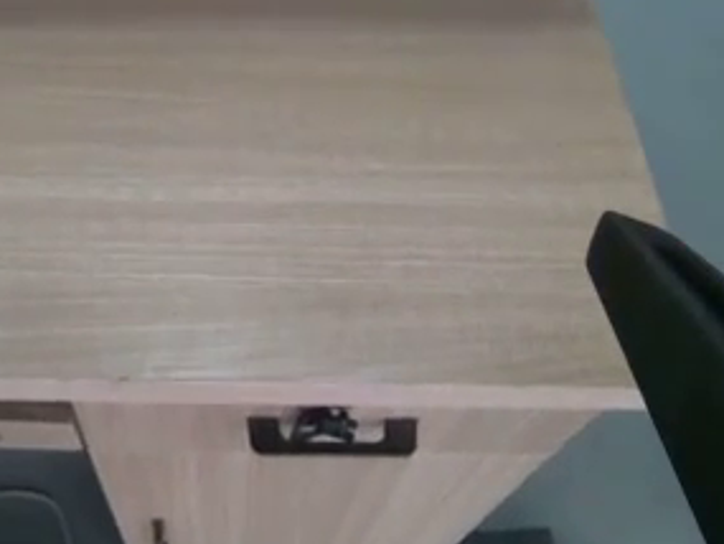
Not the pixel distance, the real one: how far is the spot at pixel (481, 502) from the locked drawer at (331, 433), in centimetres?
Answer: 25.0 centimetres.
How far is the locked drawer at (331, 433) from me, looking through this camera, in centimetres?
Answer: 50.5 centimetres.
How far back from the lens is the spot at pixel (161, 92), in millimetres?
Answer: 533 millimetres.
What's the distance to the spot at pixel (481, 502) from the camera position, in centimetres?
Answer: 70.7 centimetres.
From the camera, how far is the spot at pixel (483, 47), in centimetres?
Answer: 60.0 centimetres.
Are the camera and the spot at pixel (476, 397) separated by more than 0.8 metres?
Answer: No.
